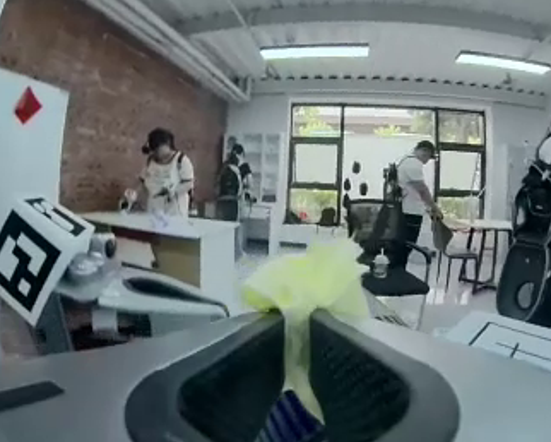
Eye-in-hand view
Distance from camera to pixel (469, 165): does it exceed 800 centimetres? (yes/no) No.
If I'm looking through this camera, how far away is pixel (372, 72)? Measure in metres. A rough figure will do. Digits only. 3.31
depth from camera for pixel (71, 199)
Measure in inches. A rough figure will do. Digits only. 73
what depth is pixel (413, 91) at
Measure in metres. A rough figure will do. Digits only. 3.35
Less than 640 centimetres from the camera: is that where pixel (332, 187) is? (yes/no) Yes.
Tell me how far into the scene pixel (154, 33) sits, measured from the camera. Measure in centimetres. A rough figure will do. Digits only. 203
